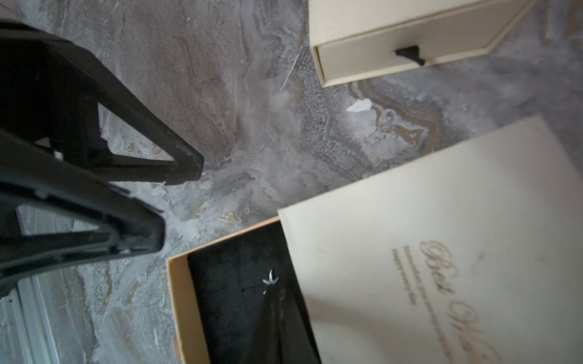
Q: Is point (x=205, y=168) nearer to the point the photo was taken from than point (x=484, y=247)? Answer yes or no.
A: no
Q: is point (x=114, y=91) more distant from the lens than point (x=496, y=190)
Answer yes or no.
A: yes
Q: Is distance camera to point (x=280, y=67) smaller than 10 inches? Answer yes or no.
A: yes
Q: Estimate how far from the lens point (x=487, y=73) is. (in inches) A rough figure will do. Say it as you would aloud.
A: four inches
Q: Less than 6 inches between the lens and point (x=313, y=205)? Answer yes or no.
A: yes
Q: Work out how far point (x=280, y=67) is from point (x=205, y=168). (in inches) A rough figure will do. Say it as you would aloud.
A: three inches
Q: Compute the norm of the vector from point (x=114, y=91) to point (x=313, y=205). (in inches) A rough figure will do. Say it as you would aloud.
A: four inches
